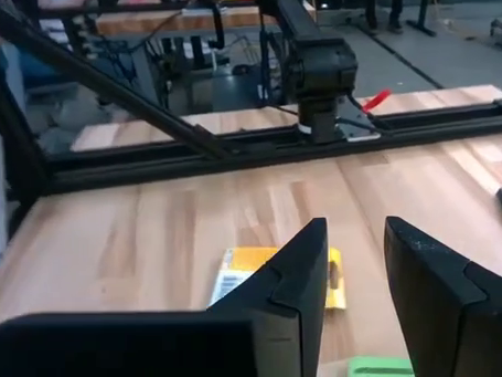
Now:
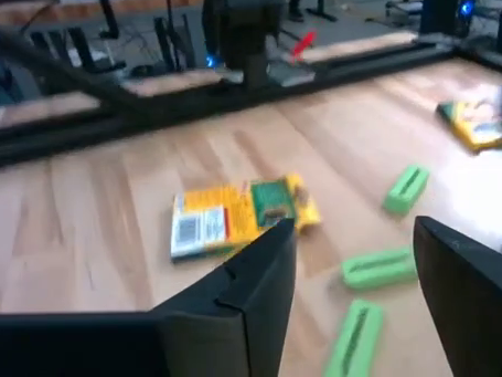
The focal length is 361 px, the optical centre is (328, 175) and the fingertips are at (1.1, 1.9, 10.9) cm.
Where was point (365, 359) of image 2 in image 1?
out of view
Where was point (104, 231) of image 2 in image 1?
[165, 268]
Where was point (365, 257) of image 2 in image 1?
[375, 361]
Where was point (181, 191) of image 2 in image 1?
[233, 243]
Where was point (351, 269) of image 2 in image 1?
[359, 369]
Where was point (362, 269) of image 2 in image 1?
[369, 372]
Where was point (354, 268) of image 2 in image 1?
[362, 369]
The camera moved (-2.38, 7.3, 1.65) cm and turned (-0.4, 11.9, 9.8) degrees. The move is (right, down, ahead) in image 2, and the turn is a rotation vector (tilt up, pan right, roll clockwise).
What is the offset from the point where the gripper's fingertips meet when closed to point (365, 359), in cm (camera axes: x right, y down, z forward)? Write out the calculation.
Same point in image 1: out of view, so can't triangulate
Depth ~ 19.4 cm
Right of the camera = (x - centre x) * depth / focal length = (365 - 328) * 19.4 / 361 = 2.0 cm
Down from the camera = (y - centre y) * depth / focal length = (359 - 175) * 19.4 / 361 = 9.9 cm
From the fingertips = (right, down, depth) - fingertips = (2.0, 9.9, 19.4) - (1.1, 1.9, 10.9) = (0.9, 8.0, 8.5) cm
Between the fingers? no
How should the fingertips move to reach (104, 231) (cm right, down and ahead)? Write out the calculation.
Same point in image 1: (165, 268)
Lens distortion: small
Corrected for the turn = (165, 268) rotated by (0.4, -11.9, -9.8) degrees = (86, 313)
Disparity in y = 313 - 231 = 82 px
Pixels from centre = 313 - 175 = 138 px
Depth = (focal length * move down - pixels from centre * move ahead) / disparity = (361 * 7.3 - 138 * 1.65) / 82 = (2635.3 - 227.7) / 82 = 2407.6 / 82 = 29.4 cm
Right of the camera ~ -18.5 cm
Down from the camera ~ 4.7 cm
From the fingertips = (right, down, depth) - fingertips = (-18.5, 4.7, 29.4) - (1.1, 1.9, 10.9) = (-19.6, 2.8, 18.5) cm
Between the fingers? no
